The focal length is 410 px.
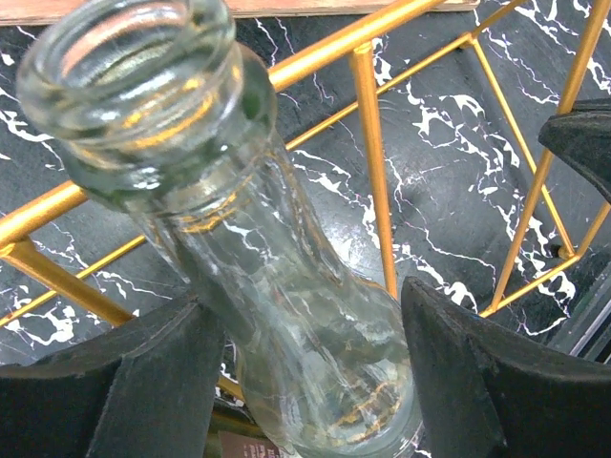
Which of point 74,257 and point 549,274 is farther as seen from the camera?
point 549,274

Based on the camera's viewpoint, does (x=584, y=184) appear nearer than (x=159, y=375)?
No

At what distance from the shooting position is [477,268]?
32.8 centimetres

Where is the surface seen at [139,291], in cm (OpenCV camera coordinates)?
(-11.3, 4.3, 28.5)

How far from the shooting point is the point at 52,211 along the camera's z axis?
84mm

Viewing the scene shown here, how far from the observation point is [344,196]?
305 mm

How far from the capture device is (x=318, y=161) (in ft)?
0.982

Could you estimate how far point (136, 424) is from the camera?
2.92 inches

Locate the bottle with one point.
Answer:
(305, 315)

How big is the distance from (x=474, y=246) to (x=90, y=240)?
0.282 meters

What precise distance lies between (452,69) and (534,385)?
0.304 m

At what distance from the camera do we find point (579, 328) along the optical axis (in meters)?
0.344

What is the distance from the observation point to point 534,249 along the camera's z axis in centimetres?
33.6

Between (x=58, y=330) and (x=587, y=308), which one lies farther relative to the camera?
(x=587, y=308)

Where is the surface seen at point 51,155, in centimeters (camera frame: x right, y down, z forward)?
(-16.3, -4.7, 26.9)

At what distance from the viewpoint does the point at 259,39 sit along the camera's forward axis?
28.5 cm

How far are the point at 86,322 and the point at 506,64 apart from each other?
14.31 inches

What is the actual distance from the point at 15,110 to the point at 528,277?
0.393 m
